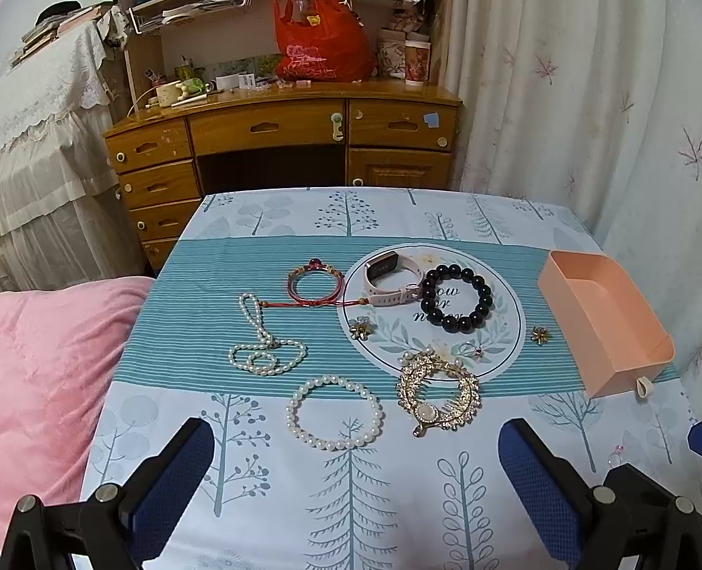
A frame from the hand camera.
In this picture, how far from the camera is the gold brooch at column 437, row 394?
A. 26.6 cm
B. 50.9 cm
A

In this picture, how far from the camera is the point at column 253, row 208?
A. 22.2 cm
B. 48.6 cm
B

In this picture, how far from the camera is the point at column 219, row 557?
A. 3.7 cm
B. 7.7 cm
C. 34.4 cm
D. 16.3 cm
D

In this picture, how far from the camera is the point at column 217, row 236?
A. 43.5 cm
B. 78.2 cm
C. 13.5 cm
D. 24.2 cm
A

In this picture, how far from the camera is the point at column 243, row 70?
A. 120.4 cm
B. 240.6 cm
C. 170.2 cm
A

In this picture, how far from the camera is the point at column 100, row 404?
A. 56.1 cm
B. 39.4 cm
B

